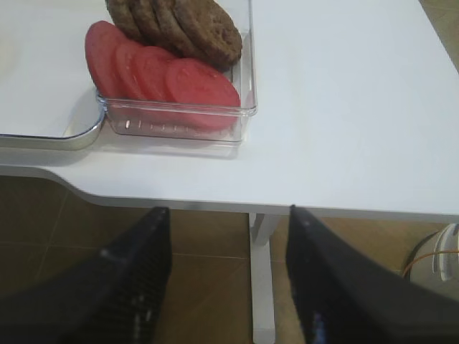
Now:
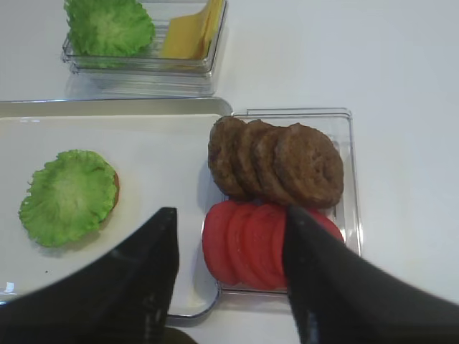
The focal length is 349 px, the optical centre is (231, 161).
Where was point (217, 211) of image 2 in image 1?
[105, 28]
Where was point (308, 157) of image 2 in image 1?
[208, 17]
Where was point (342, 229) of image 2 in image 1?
[238, 90]
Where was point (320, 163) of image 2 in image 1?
[220, 28]
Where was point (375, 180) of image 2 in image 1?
[270, 62]
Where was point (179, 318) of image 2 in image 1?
[48, 157]
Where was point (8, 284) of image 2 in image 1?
out of view
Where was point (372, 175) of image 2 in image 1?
[268, 58]
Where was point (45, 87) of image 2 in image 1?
out of view
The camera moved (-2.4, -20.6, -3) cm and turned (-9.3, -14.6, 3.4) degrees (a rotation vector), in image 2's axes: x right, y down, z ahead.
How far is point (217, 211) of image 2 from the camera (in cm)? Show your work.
Same point in image 1: (105, 28)
Lens distortion: small
Without the rotation = (105, 28) rotated by (9.3, 14.6, -3.4) degrees = (184, -26)
Disparity in y = -26 − 211 = -237 px
Pixels from centre = -26 − 161 = -187 px
Depth = (focal length × move down − pixels from centre × move ahead) ÷ disparity = (349 × (-20.6) − (-187) × (-3)) ÷ (-237) = (-7189.4 − 561) ÷ (-237) = -7750.4 ÷ (-237) = 32.7 cm
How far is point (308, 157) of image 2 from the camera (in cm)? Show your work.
Same point in image 1: (208, 17)
Lens distortion: small
Without the rotation = (208, 17) rotated by (9.3, 14.6, -3.4) degrees = (289, -58)
Disparity in y = -58 − 157 = -215 px
Pixels from centre = -58 − 161 = -219 px
Depth = (focal length × move down − pixels from centre × move ahead) ÷ disparity = (349 × (-20.6) − (-219) × (-3)) ÷ (-215) = (-7189.4 − 657) ÷ (-215) = -7846.4 ÷ (-215) = 36.5 cm
